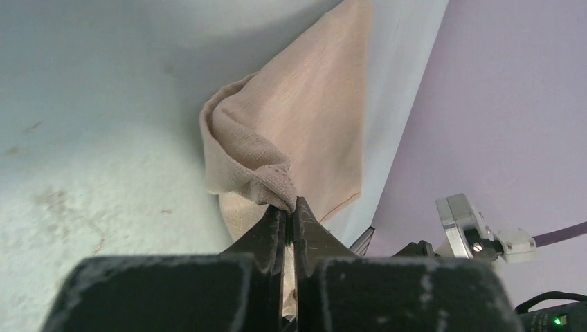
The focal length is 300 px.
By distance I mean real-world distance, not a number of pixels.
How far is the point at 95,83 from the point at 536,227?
714 mm

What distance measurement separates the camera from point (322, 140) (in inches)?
10.94

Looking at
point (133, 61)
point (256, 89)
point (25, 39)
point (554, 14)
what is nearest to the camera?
point (25, 39)

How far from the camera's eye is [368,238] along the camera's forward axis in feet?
2.387

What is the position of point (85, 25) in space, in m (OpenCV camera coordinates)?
(-0.073, -0.049, 0.102)

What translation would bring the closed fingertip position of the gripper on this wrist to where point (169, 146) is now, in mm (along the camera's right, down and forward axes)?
(-62, -28, 1)

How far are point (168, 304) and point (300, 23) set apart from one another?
205 millimetres

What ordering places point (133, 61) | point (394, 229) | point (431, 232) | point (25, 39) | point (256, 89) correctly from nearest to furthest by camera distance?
1. point (25, 39)
2. point (133, 61)
3. point (256, 89)
4. point (431, 232)
5. point (394, 229)

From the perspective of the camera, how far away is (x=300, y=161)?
0.260 metres

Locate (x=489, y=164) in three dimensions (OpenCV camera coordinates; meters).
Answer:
(0.382, -0.006, 0.581)

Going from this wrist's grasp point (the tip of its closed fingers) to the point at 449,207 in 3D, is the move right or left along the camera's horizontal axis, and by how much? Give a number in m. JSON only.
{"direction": "right", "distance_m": 0.124}

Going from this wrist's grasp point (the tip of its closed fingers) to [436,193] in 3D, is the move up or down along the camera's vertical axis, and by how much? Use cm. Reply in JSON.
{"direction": "down", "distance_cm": 3.9}

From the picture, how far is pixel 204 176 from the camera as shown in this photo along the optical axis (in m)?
0.179

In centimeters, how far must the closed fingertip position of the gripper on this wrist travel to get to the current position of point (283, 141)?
8.2

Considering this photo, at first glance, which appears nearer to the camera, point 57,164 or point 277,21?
point 57,164

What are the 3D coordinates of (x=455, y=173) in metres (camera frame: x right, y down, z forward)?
(0.335, 0.014, 0.619)

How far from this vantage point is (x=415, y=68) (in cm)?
50.7

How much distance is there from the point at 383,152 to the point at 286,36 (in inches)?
15.05

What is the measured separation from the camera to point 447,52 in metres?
0.579

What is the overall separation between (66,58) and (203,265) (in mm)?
108

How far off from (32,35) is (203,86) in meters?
0.070

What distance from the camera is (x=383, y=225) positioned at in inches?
28.82

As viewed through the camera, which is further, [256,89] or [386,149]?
[386,149]

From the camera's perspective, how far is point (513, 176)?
1.846 ft

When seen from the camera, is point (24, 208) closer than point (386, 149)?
Yes

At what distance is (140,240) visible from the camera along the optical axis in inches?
6.17

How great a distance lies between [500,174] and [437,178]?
113mm
